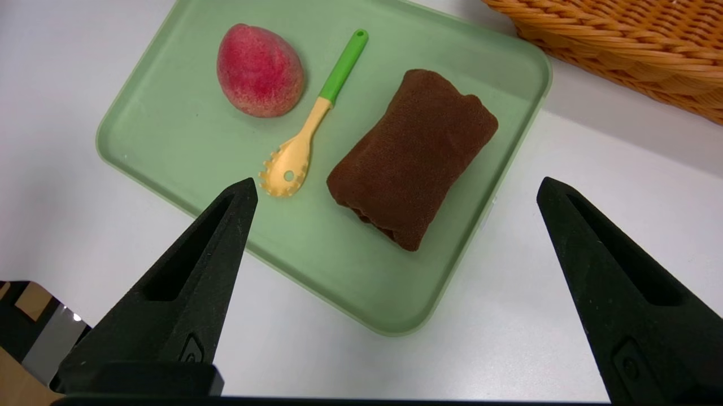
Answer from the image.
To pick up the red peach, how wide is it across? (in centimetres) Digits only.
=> 7.2
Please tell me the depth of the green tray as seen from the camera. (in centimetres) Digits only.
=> 37.3
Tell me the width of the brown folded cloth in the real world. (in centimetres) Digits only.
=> 7.2
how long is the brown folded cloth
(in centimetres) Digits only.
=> 11.4
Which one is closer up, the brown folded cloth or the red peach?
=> brown folded cloth
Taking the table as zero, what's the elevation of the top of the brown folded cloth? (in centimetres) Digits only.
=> 6.7
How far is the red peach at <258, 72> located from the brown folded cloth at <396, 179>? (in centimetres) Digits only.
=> 14.4
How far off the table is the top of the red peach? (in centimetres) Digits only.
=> 7.5
